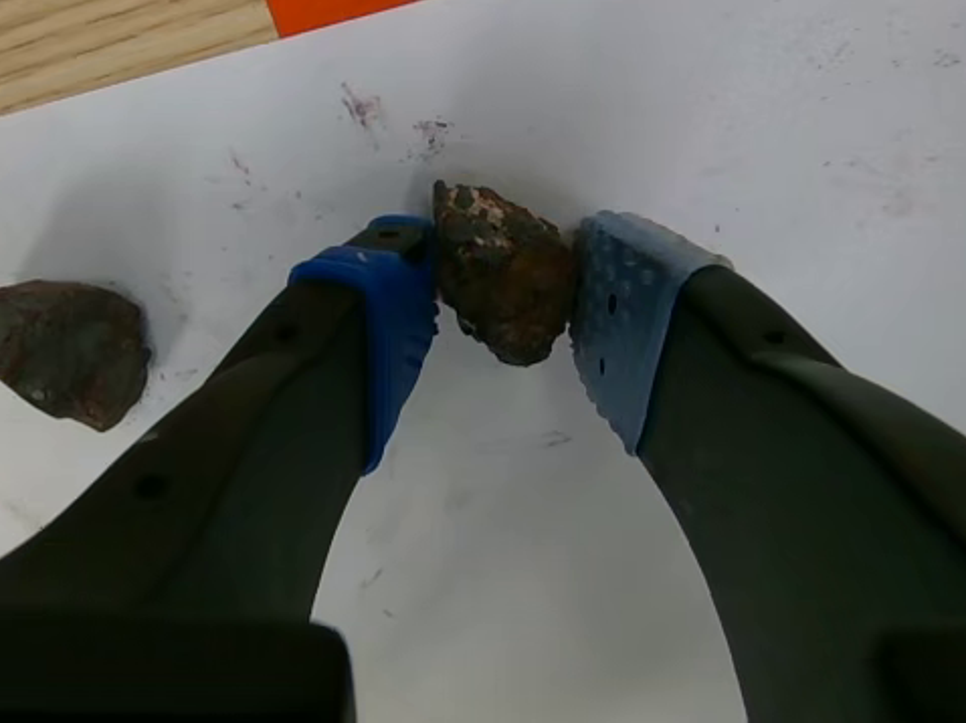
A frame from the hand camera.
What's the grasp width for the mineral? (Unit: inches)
The mineral is roughly 0.8 inches across.
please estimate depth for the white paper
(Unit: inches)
The z-distance from the camera to the white paper is 4.1 inches.
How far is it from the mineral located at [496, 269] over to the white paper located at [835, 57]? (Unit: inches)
A string stretched from the mineral to the white paper would measure 2.1 inches.
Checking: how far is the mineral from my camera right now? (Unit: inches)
Along the camera's viewing axis, the mineral is 4.2 inches out.
